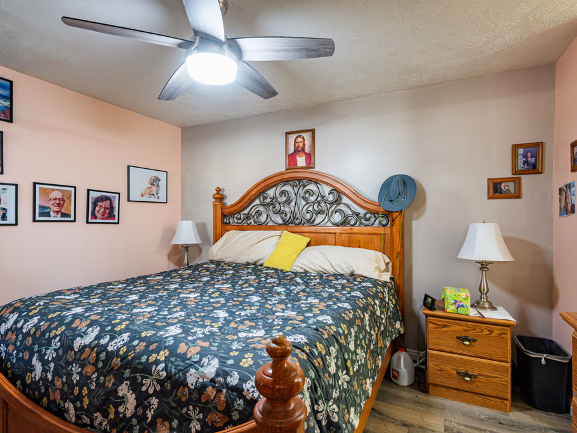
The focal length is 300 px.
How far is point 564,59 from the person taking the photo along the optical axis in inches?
87.3

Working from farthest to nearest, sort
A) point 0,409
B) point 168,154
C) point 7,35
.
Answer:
point 168,154 > point 7,35 > point 0,409

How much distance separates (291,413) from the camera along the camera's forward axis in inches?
29.9

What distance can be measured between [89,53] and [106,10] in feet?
2.05

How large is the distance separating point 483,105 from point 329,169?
1.45 m

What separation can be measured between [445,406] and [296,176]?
2.36 metres

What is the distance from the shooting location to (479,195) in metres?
2.59

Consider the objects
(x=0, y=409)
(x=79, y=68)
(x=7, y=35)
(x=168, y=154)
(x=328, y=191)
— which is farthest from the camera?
(x=168, y=154)

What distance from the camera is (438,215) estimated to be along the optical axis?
273 centimetres

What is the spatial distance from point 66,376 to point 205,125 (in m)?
3.34

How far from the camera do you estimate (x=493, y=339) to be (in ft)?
6.78

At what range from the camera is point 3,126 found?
96.8 inches

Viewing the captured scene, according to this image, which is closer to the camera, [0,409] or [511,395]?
[0,409]

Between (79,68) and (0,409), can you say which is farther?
(79,68)

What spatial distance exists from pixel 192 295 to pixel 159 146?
2.60 m

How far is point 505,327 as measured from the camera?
6.70 feet

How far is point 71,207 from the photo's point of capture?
292cm

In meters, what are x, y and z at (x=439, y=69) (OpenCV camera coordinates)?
(1.24, -1.20, 2.48)

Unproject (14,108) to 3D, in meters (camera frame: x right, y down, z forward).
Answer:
(-2.31, -0.91, 2.52)

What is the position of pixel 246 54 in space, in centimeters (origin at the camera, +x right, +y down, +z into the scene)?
(-24, -92, 172)

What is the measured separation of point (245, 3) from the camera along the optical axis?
1.71 m

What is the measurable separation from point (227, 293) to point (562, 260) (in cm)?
237

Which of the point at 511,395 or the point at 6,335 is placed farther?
the point at 511,395
